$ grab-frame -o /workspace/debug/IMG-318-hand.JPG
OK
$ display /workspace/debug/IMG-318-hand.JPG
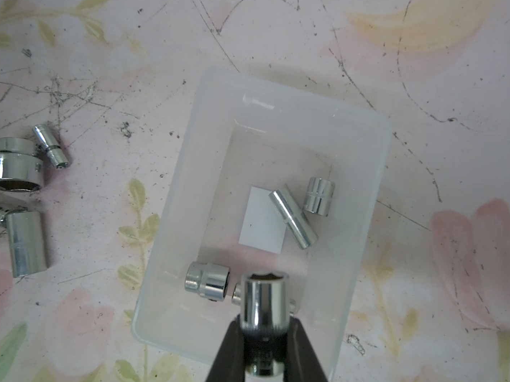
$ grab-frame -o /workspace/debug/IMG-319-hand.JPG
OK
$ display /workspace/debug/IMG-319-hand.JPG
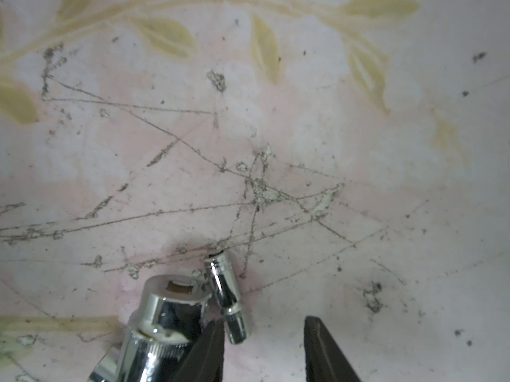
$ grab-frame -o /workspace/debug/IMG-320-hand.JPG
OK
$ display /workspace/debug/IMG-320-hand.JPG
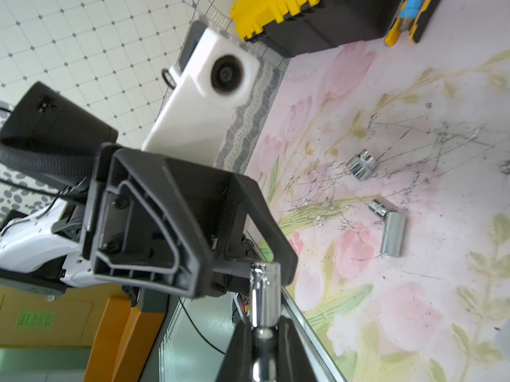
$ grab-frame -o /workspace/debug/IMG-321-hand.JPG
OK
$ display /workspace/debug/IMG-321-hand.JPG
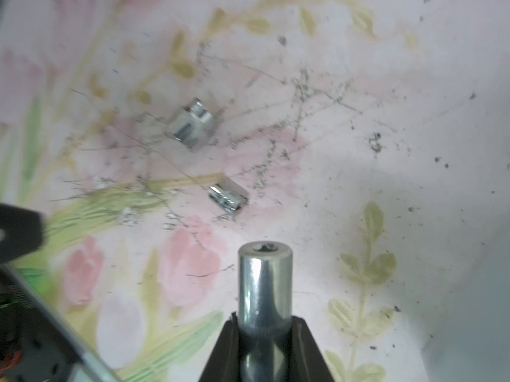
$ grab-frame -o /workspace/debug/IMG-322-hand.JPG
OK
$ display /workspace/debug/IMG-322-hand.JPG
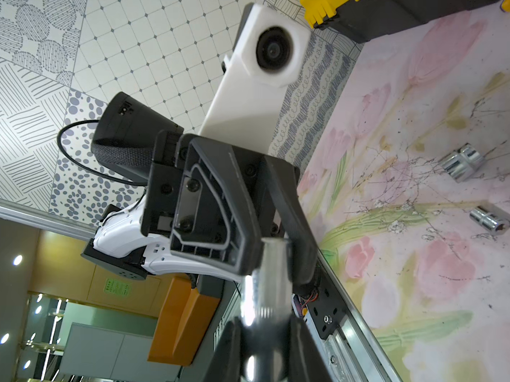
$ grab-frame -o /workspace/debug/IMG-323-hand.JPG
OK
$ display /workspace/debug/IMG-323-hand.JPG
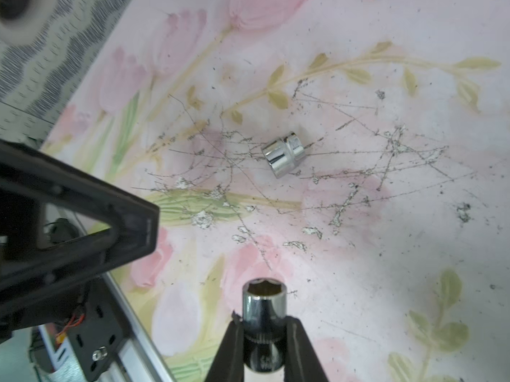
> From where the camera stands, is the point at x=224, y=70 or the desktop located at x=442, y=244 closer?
The desktop located at x=442, y=244
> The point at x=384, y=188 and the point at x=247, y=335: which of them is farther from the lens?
The point at x=384, y=188
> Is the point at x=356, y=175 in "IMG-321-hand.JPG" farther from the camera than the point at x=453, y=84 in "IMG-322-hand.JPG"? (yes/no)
No
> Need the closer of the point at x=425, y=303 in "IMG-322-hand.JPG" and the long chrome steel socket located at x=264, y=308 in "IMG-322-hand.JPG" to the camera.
The long chrome steel socket located at x=264, y=308 in "IMG-322-hand.JPG"
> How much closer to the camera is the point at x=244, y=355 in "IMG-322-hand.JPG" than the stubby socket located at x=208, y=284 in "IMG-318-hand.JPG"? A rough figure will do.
10 centimetres
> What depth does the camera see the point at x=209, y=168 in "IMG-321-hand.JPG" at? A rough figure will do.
21 centimetres
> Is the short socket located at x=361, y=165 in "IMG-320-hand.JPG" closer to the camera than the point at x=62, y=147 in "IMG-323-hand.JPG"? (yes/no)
Yes
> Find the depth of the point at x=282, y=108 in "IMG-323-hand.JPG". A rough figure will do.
25 centimetres
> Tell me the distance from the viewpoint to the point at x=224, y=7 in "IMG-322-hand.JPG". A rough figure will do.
56 centimetres
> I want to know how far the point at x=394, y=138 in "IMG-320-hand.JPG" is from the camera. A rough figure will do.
32 centimetres
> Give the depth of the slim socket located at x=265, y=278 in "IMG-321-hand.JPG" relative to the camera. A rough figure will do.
8 centimetres
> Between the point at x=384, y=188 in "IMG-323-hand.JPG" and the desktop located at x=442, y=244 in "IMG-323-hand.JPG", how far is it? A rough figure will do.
5 centimetres
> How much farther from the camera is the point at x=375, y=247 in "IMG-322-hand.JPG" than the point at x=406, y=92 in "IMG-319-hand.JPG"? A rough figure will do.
26 centimetres
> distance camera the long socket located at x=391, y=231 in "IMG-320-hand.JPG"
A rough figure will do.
27 centimetres
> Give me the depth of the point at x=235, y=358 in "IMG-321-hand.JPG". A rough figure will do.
7 centimetres
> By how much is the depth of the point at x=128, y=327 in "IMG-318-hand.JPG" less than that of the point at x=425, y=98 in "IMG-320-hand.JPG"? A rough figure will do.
10 centimetres
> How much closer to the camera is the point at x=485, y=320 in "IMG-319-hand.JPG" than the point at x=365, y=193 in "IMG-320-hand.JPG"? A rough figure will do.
23 centimetres
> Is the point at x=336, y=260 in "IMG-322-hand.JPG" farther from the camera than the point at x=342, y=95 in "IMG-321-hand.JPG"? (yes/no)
Yes
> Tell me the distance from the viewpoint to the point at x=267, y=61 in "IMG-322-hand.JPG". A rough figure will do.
14 centimetres
